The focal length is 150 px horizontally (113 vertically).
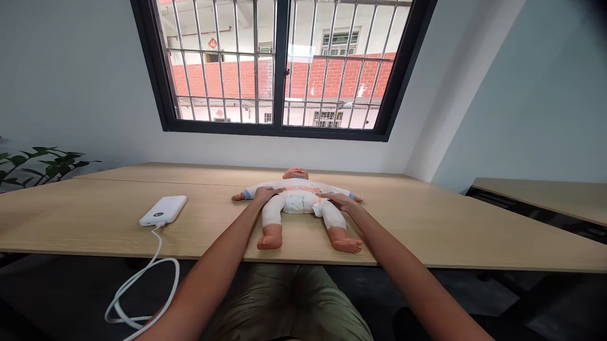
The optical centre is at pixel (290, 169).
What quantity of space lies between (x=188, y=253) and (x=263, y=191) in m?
0.253

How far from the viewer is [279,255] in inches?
12.29

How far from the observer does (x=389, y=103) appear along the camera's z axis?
0.900m

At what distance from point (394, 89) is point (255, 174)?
1.021 m

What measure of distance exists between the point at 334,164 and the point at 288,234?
1.297 metres

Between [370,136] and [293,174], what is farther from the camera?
[370,136]

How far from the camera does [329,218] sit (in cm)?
38.9

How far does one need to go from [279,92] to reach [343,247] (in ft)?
3.261

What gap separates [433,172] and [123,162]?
82.46 inches

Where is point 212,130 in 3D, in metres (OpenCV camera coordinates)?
(-0.488, -0.324, 0.939)

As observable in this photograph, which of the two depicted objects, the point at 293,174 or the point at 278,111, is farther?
the point at 278,111

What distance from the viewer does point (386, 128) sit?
947 mm

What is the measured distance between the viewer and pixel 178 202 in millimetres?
472

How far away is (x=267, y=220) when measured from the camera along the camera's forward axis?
14.56 inches

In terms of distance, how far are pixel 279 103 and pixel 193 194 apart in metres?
0.781

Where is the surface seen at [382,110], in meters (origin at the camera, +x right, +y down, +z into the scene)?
(0.573, -0.484, 0.926)

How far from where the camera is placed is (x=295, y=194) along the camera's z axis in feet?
1.530

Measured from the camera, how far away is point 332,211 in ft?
1.355

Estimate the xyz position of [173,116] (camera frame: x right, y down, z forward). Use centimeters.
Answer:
(-72.2, -43.0, 92.1)

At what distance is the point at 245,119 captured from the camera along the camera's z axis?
4709mm
